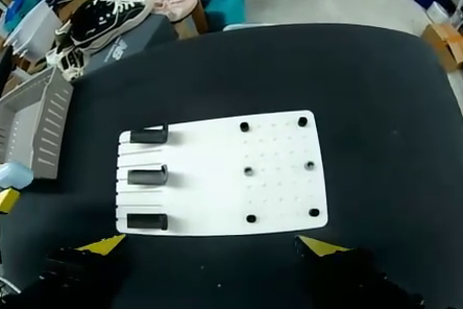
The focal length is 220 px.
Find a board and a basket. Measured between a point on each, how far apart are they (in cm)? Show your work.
Board: pixel (271, 198), depth: about 26.8 cm
Basket: pixel (26, 120), depth: about 44.4 cm
Difference in the image plane: about 61.4 cm
Depth difference = 44.4 - 26.8 = 17.6 cm
Straight-line distance = sqrt(difference in the image plane^2 + depth difference^2) = sqrt(61.4^2 + 17.6^2) = 63.9 cm
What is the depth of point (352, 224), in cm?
24.1
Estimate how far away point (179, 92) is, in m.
0.34
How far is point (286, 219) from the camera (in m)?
0.26
